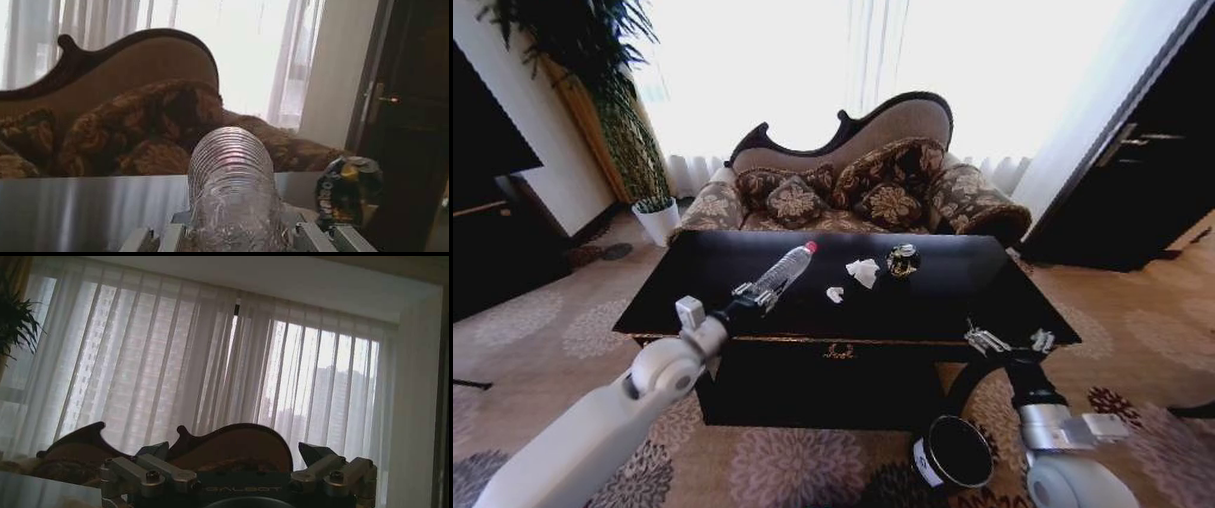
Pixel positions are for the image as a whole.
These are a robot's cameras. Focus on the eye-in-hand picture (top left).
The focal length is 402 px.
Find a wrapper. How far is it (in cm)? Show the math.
Pixel: (349, 188)
Opposite edges: (315, 193), (380, 191)
Size in pixels = √((380 − 315)² + (193 − 191)²) = 65 px
Real size ≈ 8.9 cm
Distance = focal length × real size / size in pixels = 402 × 8.9 / 65 = 55.0 cm
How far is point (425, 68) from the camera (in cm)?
228.8
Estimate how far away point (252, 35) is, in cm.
288.7
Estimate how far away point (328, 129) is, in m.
2.488
